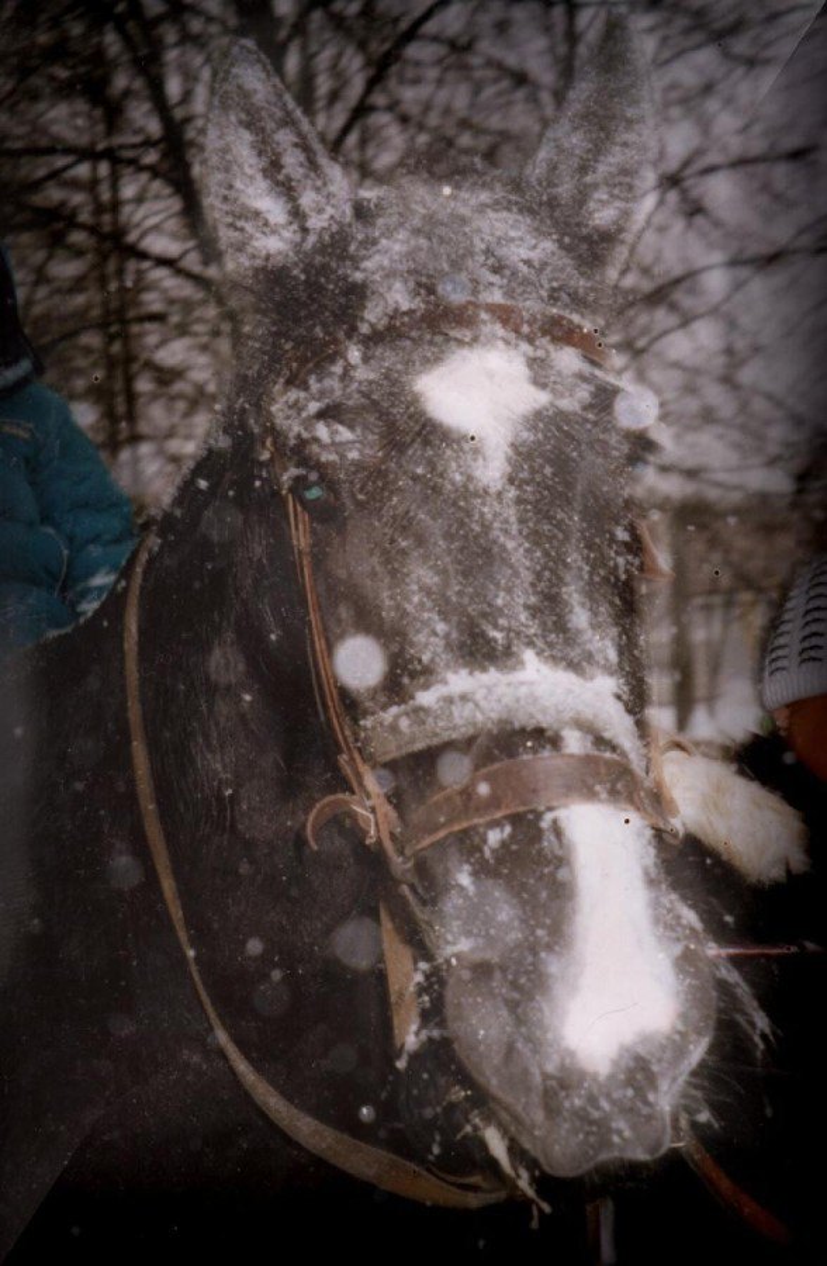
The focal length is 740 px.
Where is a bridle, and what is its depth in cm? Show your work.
Location: (377, 808)
Opposite edges: (356, 1173), (433, 308)
Apparent size = sqrt((433 - 356)^2 + (1173 - 308)^2) = 868 px
Physical size: about 54.0 cm
Depth = focal length * physical size / apparent size = 740 * 54.0 / 868 = 46.0 cm
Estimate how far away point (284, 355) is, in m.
0.480
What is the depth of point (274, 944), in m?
0.513
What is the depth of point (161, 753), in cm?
52.2
